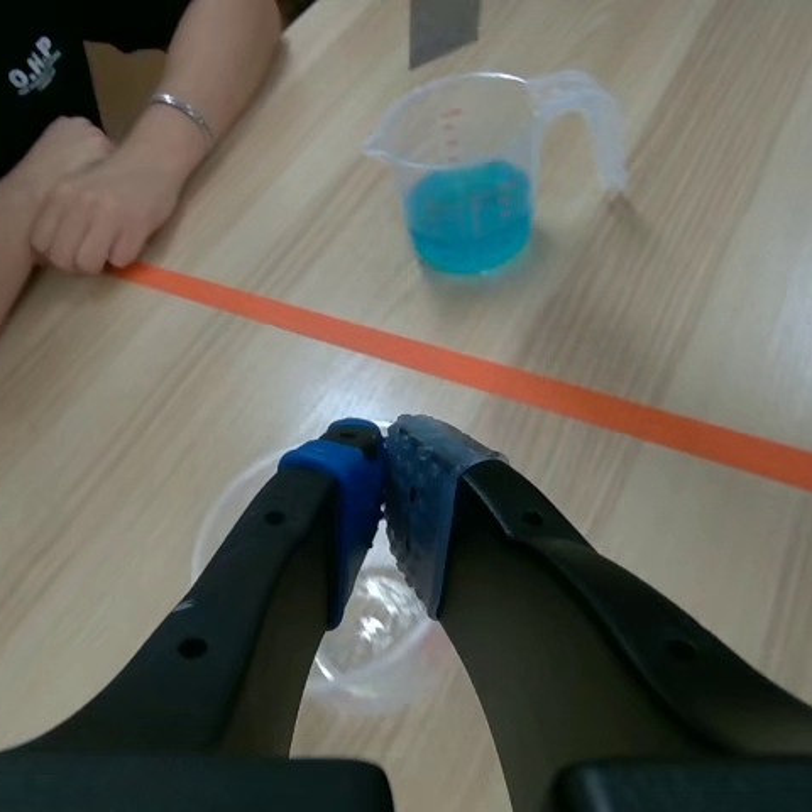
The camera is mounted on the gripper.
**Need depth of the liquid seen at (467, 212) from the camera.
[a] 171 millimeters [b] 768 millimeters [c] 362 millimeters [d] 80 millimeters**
[c]

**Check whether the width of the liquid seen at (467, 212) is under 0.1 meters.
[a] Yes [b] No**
[a]

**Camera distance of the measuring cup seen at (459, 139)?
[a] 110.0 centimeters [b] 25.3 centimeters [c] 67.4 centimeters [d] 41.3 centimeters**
[d]

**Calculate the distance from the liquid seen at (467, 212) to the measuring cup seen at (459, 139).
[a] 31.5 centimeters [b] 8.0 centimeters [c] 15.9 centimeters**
[b]

